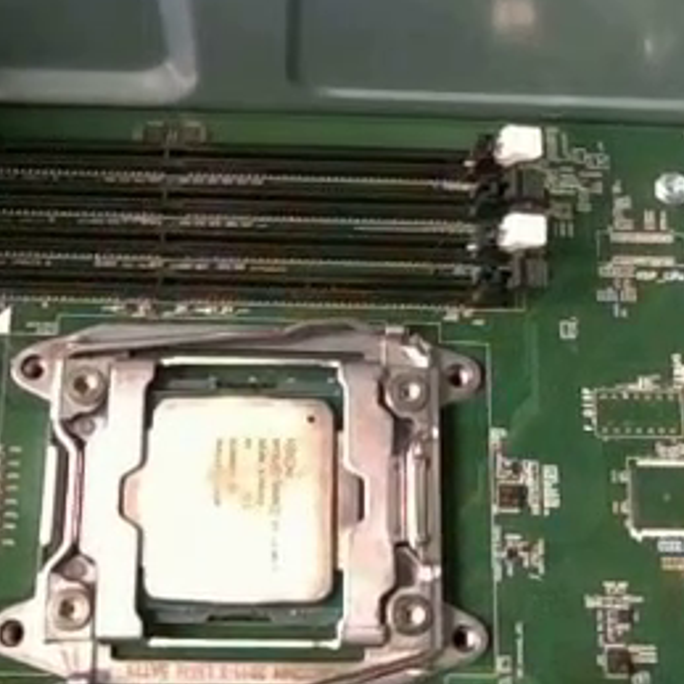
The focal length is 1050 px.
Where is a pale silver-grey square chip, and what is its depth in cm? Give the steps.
Location: (239, 492)
Edges: (231, 394), (231, 606)
Size in pixels = 606 − 394 = 212 px
Real size ≈ 4.3 cm
Distance = focal length × real size ÷ size in pixels = 1050 × 4.3 ÷ 212 = 21.3 cm
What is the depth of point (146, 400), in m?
0.224
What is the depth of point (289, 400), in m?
0.223
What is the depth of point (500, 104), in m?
0.244
